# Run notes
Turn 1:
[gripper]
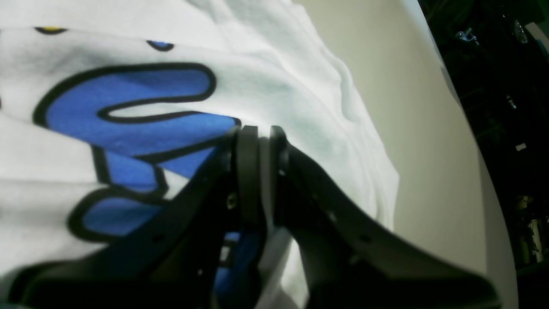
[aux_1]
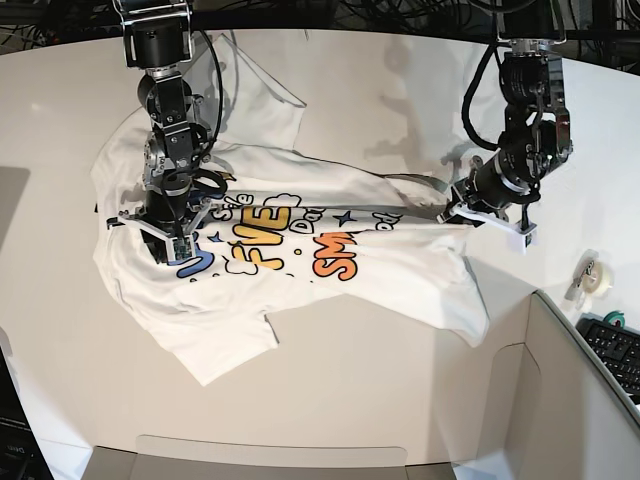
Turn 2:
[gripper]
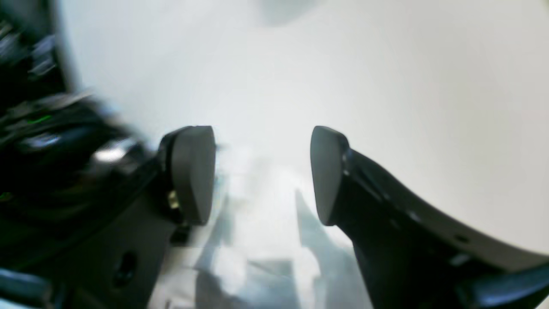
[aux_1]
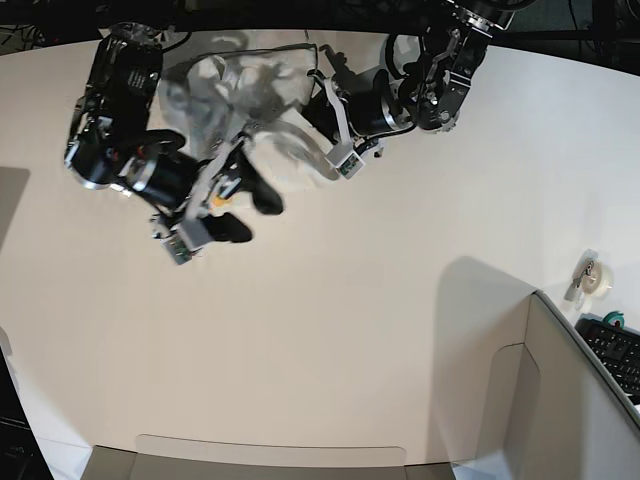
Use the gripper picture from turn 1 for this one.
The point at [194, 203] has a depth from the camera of 6.8cm.
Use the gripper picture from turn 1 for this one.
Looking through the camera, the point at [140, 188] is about 9.7cm away.
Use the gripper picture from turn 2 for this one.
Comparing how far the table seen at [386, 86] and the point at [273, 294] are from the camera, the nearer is the point at [273, 294].
